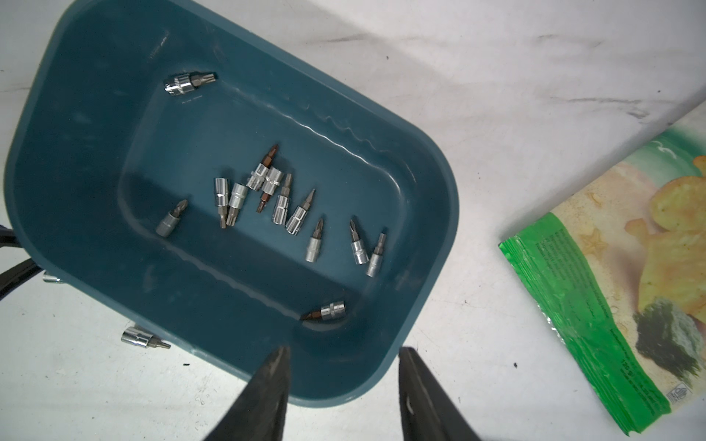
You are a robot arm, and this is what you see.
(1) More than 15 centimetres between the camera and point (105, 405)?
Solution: yes
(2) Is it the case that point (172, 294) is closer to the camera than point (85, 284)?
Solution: no
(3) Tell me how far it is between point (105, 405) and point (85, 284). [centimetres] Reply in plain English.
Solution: About 15.1 centimetres, straight-line.
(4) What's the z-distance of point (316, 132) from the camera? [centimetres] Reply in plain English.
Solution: 19.8 centimetres.
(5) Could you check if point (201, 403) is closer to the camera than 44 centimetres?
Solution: yes
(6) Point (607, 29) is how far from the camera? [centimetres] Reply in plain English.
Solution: Approximately 19.0 centimetres.
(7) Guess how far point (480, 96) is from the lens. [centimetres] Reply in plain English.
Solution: About 19.4 centimetres from the camera.
